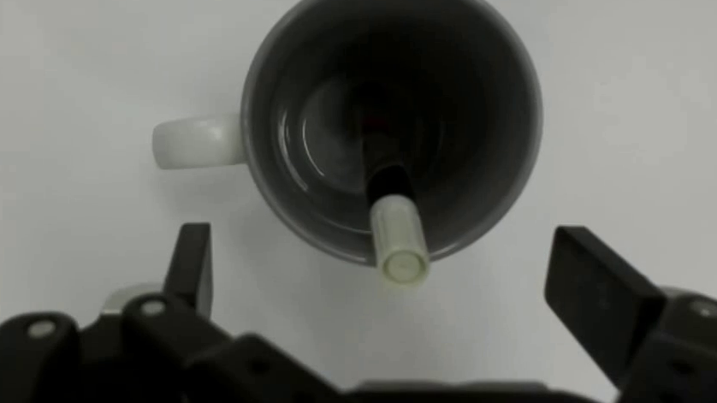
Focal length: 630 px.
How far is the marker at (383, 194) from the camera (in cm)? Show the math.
Physical size ≈ 1.4 cm
Opposite edges: (366, 198), (413, 190)
Size in the image = √((413 − 366)² + (198 − 190)²) = 48 px
Distance = focal length × physical size / size in the image = 630 × 1.4 / 48 = 18.4 cm
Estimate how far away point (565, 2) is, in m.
0.29
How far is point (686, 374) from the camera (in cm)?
9.0
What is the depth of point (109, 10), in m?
0.31
